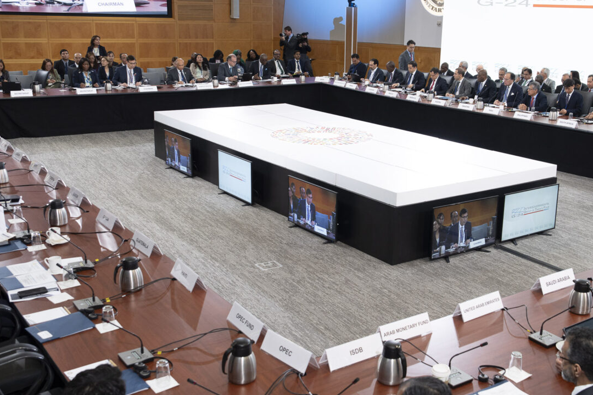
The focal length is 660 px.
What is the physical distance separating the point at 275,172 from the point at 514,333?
4.14 meters

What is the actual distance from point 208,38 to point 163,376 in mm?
13769

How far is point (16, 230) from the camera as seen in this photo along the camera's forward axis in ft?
15.1

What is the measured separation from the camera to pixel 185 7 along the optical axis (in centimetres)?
1537

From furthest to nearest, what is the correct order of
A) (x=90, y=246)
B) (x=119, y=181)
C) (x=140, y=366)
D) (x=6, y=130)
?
(x=6, y=130)
(x=119, y=181)
(x=90, y=246)
(x=140, y=366)

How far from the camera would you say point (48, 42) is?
46.4ft

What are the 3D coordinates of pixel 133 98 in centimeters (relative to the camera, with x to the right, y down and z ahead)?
(-263, -162, 1119)

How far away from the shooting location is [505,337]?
10.5 ft

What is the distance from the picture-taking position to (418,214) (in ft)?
18.7

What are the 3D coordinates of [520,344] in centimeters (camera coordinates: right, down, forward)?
(109, 72, 314)

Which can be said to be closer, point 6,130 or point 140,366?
point 140,366

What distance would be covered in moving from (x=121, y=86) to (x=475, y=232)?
23.1 ft

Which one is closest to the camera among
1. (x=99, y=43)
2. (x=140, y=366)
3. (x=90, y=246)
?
(x=140, y=366)

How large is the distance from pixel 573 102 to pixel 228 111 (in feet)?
16.5

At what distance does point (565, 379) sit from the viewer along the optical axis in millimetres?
2763

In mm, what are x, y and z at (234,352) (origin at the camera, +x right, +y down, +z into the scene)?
(-248, 637, 2763)

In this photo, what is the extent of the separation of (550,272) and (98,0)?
11.8 metres

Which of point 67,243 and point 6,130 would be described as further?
point 6,130

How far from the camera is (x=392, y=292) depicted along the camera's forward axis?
17.2ft

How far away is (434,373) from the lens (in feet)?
9.19

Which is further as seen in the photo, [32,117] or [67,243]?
[32,117]

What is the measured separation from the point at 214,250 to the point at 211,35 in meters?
10.7

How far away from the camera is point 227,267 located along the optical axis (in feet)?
18.9
